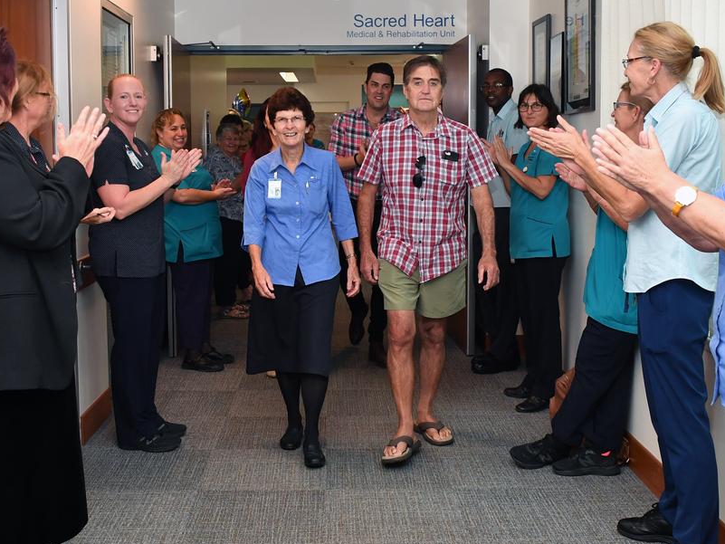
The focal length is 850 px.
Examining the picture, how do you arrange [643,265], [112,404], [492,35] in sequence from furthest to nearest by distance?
[492,35], [112,404], [643,265]

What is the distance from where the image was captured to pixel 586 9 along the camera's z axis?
4.84m

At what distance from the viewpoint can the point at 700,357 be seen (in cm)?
284

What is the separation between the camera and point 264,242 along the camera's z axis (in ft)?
13.0

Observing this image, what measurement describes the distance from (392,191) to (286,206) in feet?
1.71

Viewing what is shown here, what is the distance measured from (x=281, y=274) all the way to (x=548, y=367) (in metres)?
1.74

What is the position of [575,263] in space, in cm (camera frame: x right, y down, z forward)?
(119, -5, 491)

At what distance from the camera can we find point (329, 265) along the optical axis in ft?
12.8

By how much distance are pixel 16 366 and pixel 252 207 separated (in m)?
1.88

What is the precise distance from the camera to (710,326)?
297 cm

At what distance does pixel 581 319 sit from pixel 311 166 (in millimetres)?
1835

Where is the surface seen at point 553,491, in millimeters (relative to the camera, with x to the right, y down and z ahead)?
(801, 924, 3701)

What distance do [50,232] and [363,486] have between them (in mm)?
2065

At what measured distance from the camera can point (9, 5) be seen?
12.3 feet

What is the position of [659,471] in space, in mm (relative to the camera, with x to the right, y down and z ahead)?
(1206, 812, 3610)

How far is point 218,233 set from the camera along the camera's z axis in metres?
5.40

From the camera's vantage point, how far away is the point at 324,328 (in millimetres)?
3890

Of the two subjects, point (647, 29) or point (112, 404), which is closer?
point (647, 29)

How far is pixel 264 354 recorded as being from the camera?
3.99m

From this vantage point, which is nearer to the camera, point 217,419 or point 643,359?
point 643,359

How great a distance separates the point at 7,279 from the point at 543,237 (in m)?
3.28

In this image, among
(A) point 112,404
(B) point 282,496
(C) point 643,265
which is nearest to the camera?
(C) point 643,265

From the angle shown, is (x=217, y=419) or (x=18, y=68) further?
(x=217, y=419)
